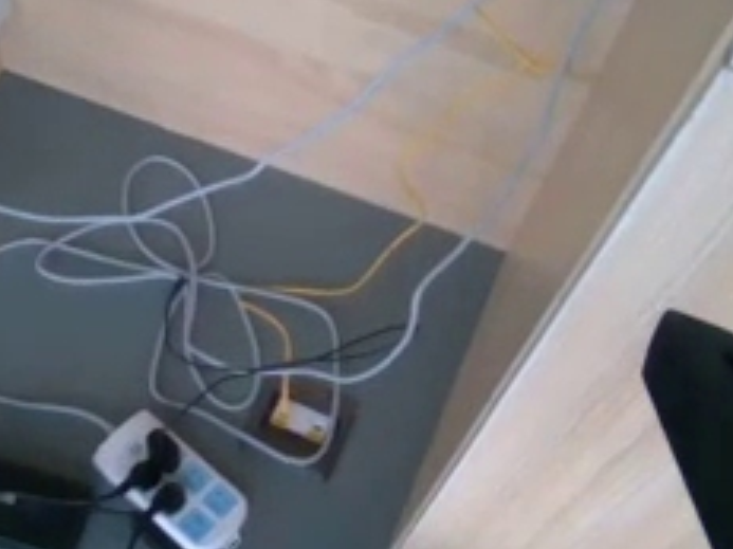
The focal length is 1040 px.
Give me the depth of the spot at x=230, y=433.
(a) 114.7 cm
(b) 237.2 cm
a
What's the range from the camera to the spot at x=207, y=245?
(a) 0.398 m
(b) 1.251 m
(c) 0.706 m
b
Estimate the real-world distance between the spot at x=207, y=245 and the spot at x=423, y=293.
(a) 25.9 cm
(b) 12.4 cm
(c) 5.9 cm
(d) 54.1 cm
a
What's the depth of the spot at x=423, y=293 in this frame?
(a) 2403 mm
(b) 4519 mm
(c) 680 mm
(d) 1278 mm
d
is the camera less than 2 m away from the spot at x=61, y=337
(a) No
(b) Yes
b
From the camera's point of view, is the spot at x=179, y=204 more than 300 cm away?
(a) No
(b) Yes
a
